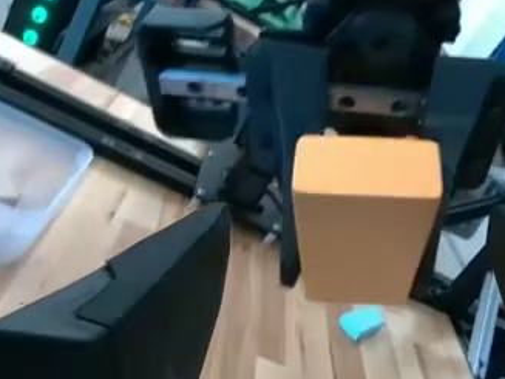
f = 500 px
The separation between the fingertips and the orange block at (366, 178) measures 1 centimetre.
